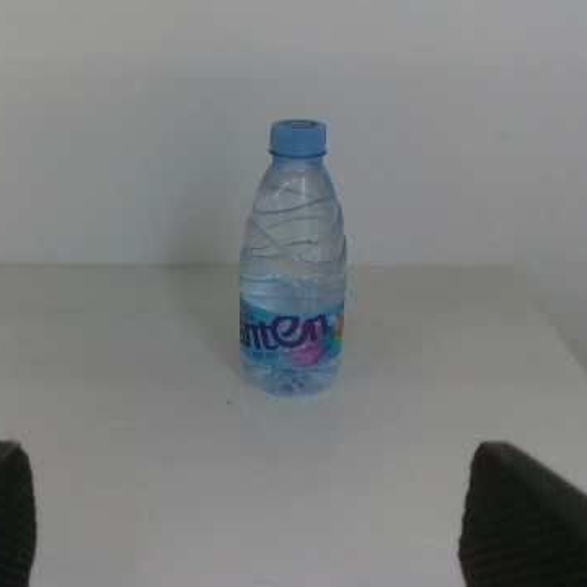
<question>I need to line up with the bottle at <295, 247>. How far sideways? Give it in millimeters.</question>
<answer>right 39</answer>
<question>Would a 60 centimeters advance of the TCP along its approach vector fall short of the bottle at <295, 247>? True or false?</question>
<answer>false</answer>
